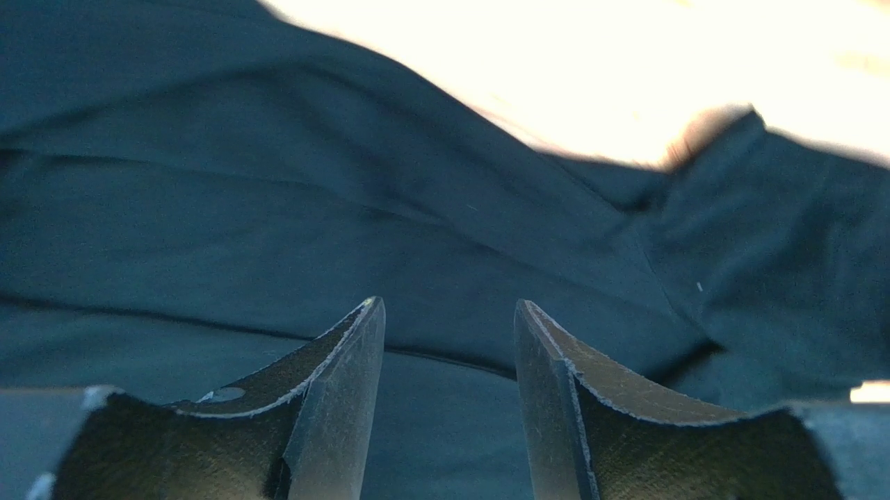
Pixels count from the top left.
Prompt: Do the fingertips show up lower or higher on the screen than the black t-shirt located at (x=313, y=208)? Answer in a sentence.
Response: In the image, the fingertips appear lower than the black t-shirt located at (x=313, y=208).

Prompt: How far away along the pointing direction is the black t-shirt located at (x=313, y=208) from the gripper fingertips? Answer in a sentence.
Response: The approach-axis offset between the TCP and the black t-shirt located at (x=313, y=208) is 9.7 cm.

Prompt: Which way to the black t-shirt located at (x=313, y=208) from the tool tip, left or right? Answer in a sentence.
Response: The side of the gripper that the black t-shirt located at (x=313, y=208) is on is the left.

